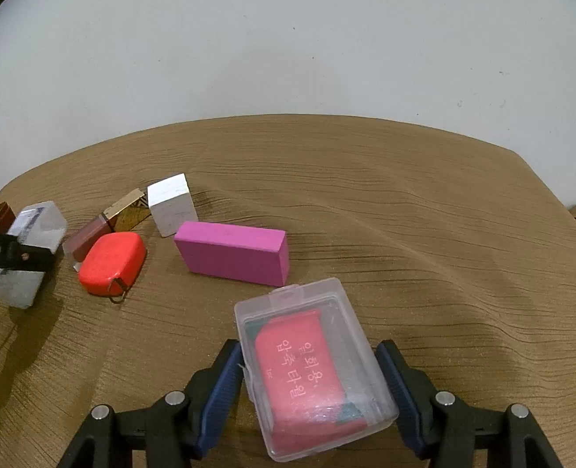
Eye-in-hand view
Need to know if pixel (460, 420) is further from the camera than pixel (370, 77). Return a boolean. False
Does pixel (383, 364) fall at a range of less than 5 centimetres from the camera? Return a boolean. False
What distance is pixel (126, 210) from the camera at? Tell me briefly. 19 centimetres or so.
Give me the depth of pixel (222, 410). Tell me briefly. 7 centimetres.
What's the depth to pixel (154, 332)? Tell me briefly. Estimated at 13 centimetres.
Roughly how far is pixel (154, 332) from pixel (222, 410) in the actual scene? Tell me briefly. approx 7 centimetres
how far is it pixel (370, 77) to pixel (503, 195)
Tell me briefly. My estimate is 22 centimetres.
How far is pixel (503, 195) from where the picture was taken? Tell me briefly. About 21 centimetres from the camera.
